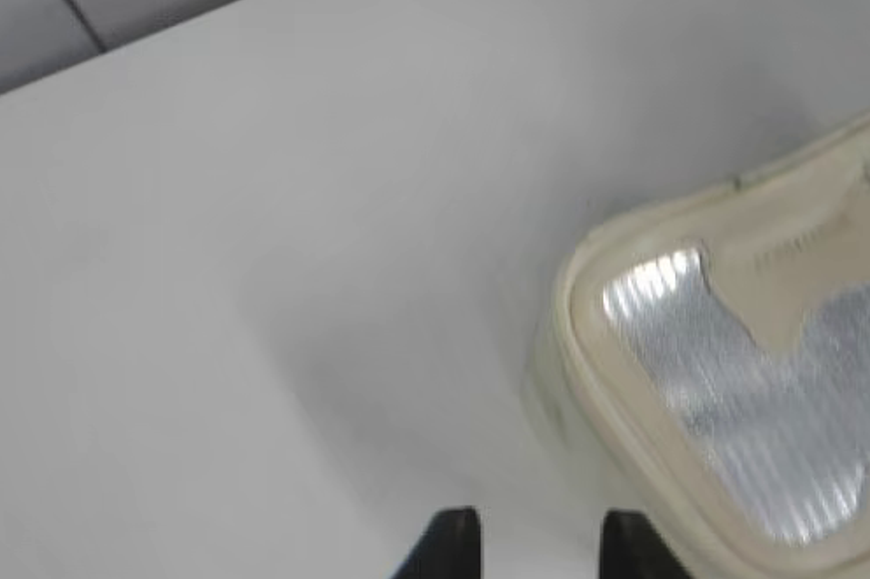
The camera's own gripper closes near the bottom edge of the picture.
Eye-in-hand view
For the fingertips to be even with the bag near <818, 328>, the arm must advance 17 cm.
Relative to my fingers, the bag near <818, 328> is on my right.
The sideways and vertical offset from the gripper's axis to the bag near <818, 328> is 10 cm to the right and 3 cm down.
